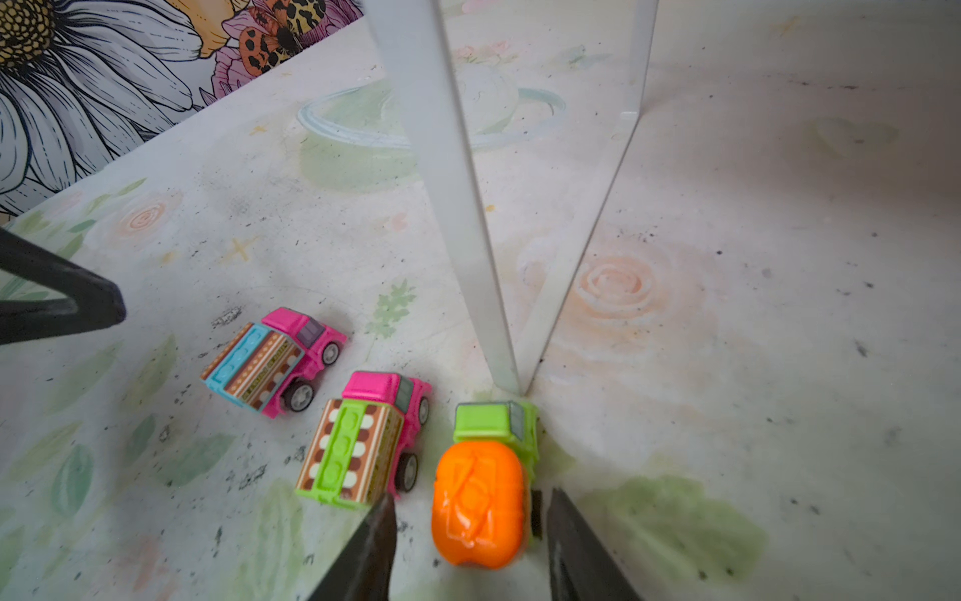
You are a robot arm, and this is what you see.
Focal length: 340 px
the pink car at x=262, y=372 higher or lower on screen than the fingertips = higher
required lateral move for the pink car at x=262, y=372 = left
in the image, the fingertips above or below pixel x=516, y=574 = above
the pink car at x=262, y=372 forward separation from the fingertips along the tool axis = 0.049 m
